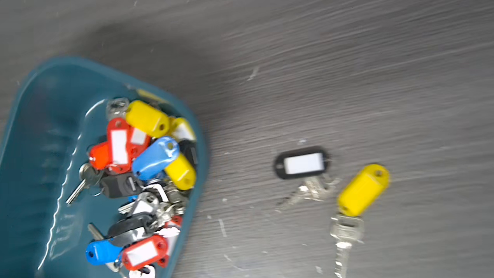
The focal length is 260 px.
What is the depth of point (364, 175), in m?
0.224
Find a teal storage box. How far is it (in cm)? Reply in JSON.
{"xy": [25, 256], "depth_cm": 25.7}
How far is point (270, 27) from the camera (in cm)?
23.8
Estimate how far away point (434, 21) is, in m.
0.215
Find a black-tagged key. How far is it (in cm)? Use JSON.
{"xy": [302, 165], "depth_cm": 23.2}
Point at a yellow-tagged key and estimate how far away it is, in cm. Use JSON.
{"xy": [363, 189], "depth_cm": 22.3}
